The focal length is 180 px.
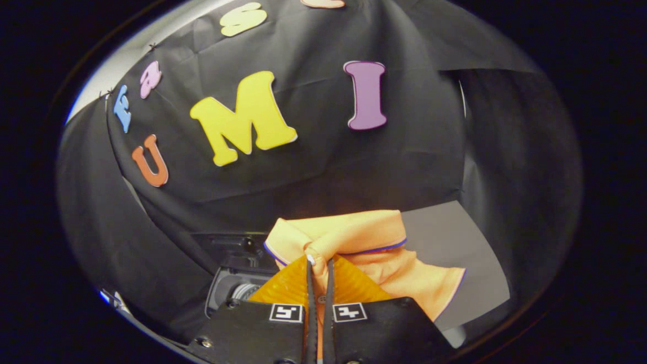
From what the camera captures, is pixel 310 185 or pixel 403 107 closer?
pixel 403 107

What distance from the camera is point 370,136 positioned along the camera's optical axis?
0.592 metres

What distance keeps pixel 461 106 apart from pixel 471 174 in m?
0.307

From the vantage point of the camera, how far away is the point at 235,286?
51.7 cm

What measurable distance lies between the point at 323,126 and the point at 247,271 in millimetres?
621

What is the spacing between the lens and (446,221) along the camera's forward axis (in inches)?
23.47

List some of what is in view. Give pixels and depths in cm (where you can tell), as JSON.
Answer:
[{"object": "grey counter", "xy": [455, 249], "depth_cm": 45.0}, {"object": "orange garment", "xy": [361, 249]}, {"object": "dark washing machine", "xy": [234, 285], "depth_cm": 51.5}]

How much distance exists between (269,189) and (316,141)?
11.36 inches

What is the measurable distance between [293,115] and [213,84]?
0.342 m

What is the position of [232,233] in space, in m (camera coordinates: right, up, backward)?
(-0.248, -0.160, -0.417)

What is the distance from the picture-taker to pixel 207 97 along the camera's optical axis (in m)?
0.466

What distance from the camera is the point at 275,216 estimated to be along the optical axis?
2.563ft

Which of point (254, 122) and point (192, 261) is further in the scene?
point (192, 261)

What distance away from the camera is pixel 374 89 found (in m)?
0.490

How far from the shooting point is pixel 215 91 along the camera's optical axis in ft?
1.506

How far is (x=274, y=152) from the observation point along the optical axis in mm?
611

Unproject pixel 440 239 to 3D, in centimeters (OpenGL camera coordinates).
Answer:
(43.7, -24.5, -52.0)

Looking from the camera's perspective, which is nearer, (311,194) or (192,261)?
(311,194)
